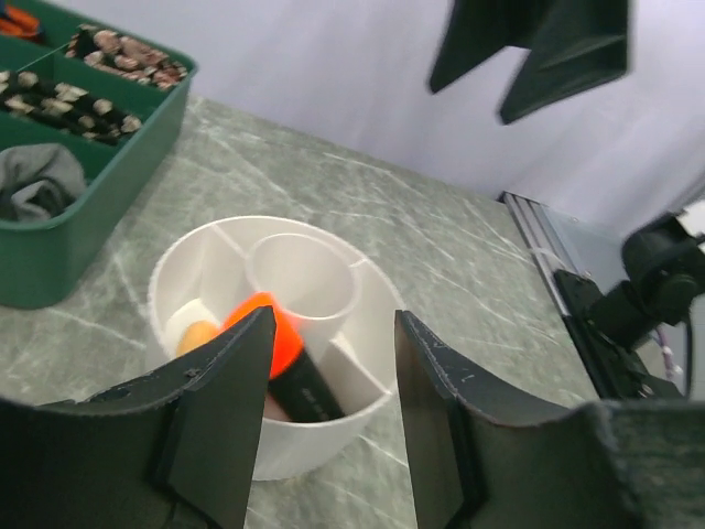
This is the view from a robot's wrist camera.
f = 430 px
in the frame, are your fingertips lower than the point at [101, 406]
no
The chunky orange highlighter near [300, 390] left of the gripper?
yes
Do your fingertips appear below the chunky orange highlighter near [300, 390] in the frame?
no
